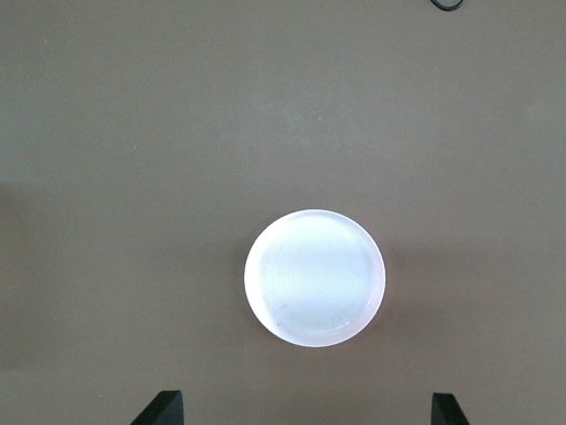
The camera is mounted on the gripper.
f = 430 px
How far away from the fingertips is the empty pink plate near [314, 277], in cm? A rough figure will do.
About 41cm.
